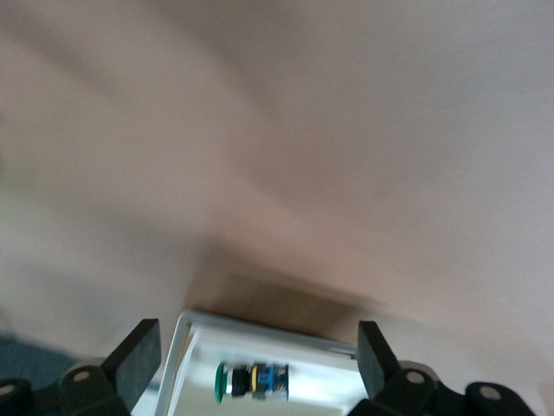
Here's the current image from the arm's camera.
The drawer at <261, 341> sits 13.5 inches from the gripper's fingertips.
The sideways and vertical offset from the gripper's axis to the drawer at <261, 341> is 0.6 inches left and 6.0 inches down.
